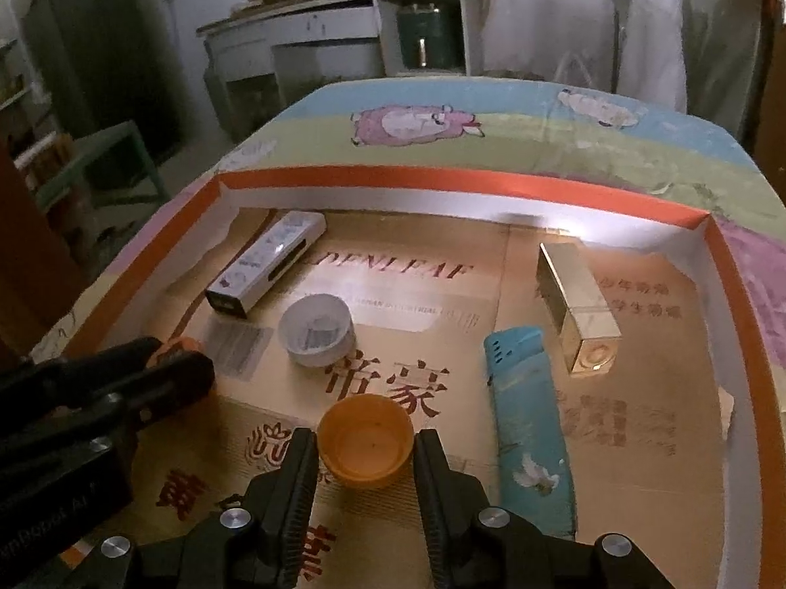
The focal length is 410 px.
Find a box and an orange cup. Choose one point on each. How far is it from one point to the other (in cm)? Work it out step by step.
Box: at (468, 180), depth: about 19.6 cm
Orange cup: at (365, 441), depth: about 12.5 cm
Offset across the image: about 12.6 cm
Depth offset = 19.6 - 12.5 = 7.1 cm
Straight-line distance = sqrt(offset across the image^2 + depth offset^2) = sqrt(12.6^2 + 7.1^2) = 14.5 cm
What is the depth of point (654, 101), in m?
0.84
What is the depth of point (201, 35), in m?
1.39
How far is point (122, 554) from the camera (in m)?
0.06
